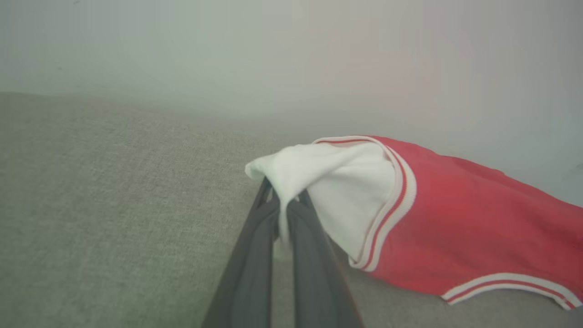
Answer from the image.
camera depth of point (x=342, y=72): 337 millimeters
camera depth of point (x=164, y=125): 236 millimeters
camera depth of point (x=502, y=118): 366 millimeters
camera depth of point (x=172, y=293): 128 millimeters
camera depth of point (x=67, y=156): 176 millimeters
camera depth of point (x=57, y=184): 156 millimeters
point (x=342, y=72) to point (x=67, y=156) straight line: 331 millimeters
